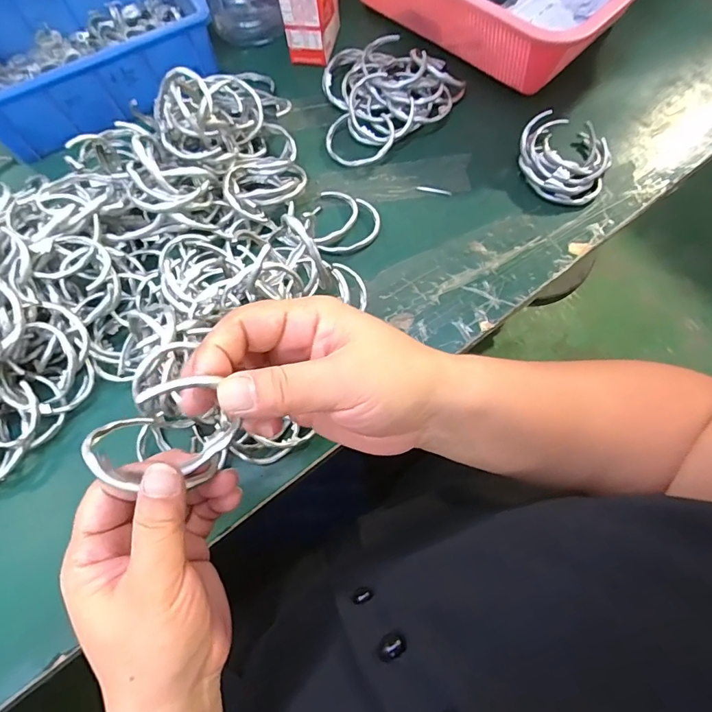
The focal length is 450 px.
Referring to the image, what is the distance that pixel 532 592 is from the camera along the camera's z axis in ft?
0.616

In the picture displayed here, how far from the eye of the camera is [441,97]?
0.432 metres

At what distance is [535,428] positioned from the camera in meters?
0.235

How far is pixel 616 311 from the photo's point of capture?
1088 millimetres

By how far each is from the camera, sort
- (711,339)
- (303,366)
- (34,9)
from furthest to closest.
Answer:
(711,339), (34,9), (303,366)

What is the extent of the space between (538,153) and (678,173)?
127mm

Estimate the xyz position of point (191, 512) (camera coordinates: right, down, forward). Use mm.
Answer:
(-92, 87, 250)

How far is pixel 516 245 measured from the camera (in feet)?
1.263

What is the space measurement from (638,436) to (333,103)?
400 mm

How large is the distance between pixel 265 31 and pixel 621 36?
37.5cm

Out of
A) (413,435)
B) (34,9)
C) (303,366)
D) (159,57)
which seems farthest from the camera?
(34,9)

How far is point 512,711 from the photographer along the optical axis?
0.512 ft

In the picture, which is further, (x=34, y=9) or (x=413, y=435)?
(x=34, y=9)

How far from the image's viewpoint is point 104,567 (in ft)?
0.657

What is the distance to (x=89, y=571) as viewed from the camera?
19.8 cm

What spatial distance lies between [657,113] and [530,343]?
2.351 feet

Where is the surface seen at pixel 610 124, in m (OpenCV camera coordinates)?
(0.238, -0.217, 0.418)

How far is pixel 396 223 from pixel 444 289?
0.258ft

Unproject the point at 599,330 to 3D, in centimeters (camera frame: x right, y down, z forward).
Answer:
(60.1, -6.2, 110.4)

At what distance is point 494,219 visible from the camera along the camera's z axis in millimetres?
395

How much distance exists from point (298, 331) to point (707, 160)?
0.427 metres

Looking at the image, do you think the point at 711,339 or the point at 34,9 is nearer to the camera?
the point at 34,9

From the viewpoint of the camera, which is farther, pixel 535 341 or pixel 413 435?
pixel 535 341
